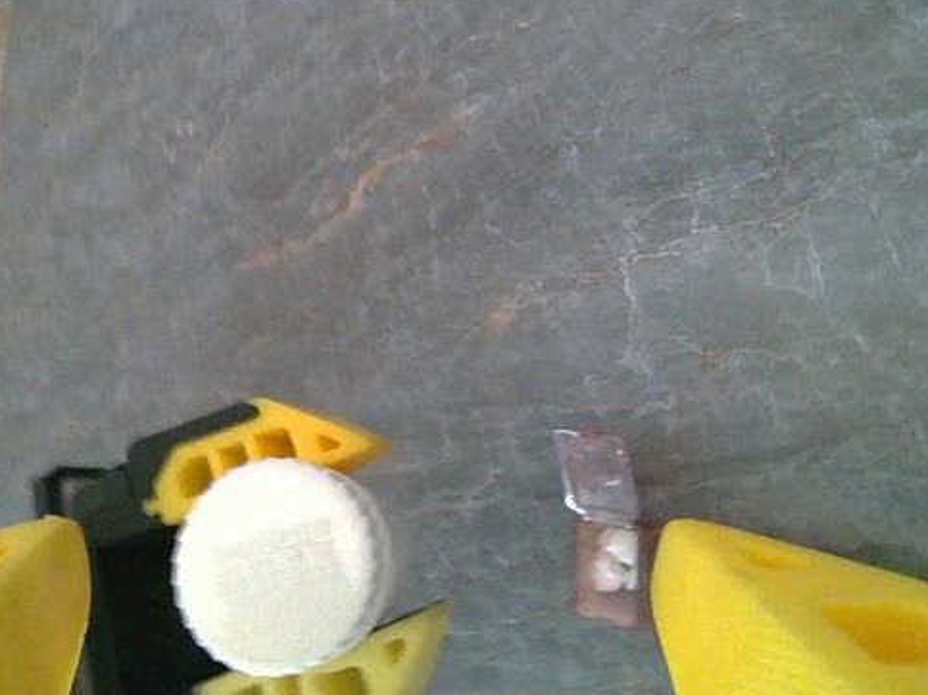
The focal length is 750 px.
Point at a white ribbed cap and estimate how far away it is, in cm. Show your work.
Pixel: (281, 553)
Edge pixels: (173, 567), (392, 567)
Size in pixels = 392 − 173 = 219 px
True size ≈ 4.4 cm
Distance from the camera = focal length × true size ÷ size in pixels = 750 × 4.4 ÷ 219 = 15.1 cm
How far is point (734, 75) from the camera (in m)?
0.300
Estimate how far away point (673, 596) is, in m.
0.089
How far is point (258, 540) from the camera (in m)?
0.149
